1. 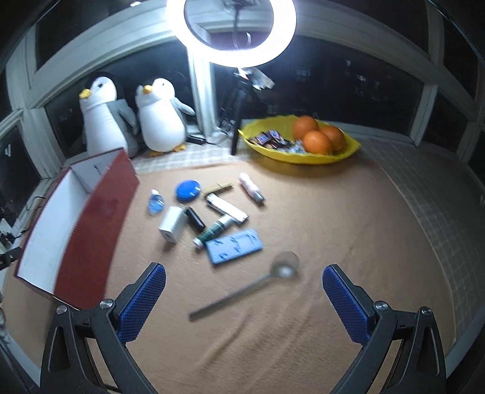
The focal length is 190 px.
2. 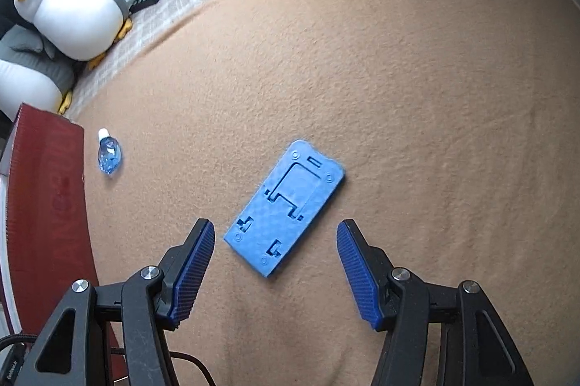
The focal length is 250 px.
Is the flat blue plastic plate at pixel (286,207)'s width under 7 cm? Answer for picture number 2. Yes.
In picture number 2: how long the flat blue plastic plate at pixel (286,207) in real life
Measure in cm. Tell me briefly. About 7.7 cm, I think.
